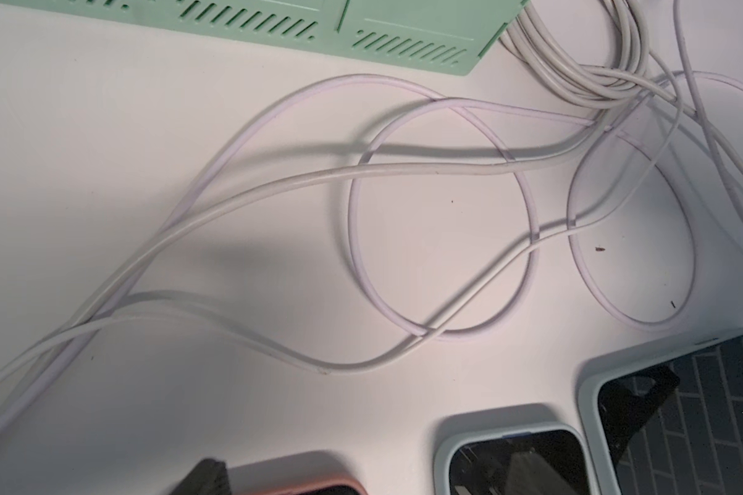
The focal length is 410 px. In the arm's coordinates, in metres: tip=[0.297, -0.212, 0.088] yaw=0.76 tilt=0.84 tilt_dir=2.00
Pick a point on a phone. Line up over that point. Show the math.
Phone: pixel (688, 419)
Going straight down, the gripper lands at: (303, 422)
Offset right in the image ≈ 0.203 m
Offset up in the image ≈ -0.005 m
Image right, in the arm's axes = (cos(yaw), sin(yaw)) = (cos(0.76), sin(0.76)) = (0.725, 0.689)
Image up, in the arm's axes = (-sin(yaw), cos(yaw)) = (-0.689, 0.725)
Move = offset right × image right + offset up × image up = 0.203 × (0.725, 0.689) + (-0.005) × (-0.689, 0.725) = (0.151, 0.136) m
New position = tip + move = (0.297, -0.212) + (0.151, 0.136) = (0.448, -0.076) m
Length of the move = √(0.151² + 0.136²) = 0.203 m
Already lined up (within 0.02 m)? 0.203 ≥ 0.02, so no
